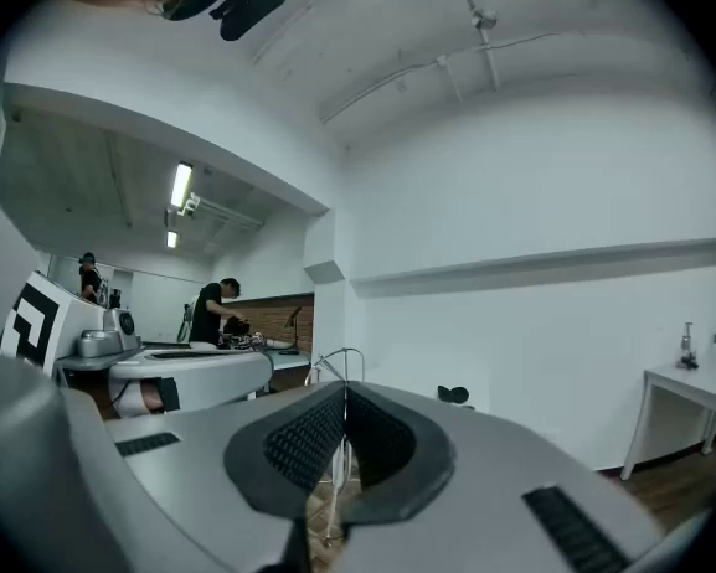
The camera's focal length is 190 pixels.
Depth order question: does the point at column 431, row 124 come after the point at column 204, row 267 going away from the camera?
Answer: No
From the camera, how far is the point at column 473, row 299?
Answer: About 1.13 metres
Let me know the depth of the point at column 319, row 303.
Answer: About 1.72 metres
the depth at the point at column 184, row 288?
Answer: About 4.21 metres
